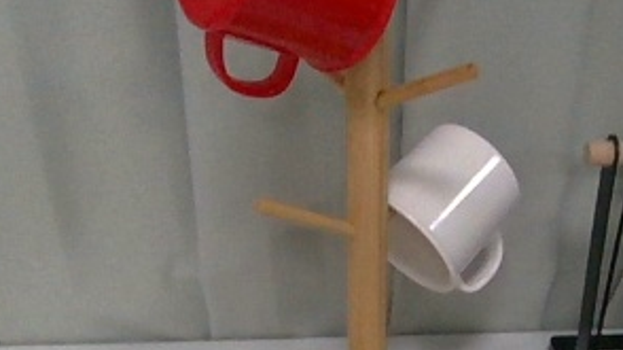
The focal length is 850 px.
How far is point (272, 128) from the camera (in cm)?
49.0
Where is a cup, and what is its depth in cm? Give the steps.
Pixel: (452, 189)
Endpoints: (428, 287), (468, 130)
Span in the image = sqrt((468 - 428)^2 + (287 - 130)^2) = 162 px
Actual span ≈ 8.9 cm
Depth = focal length * actual span / span in the image = 850 * 8.9 / 162 = 46.7 cm
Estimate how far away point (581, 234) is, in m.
0.56
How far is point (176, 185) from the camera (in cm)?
51.5
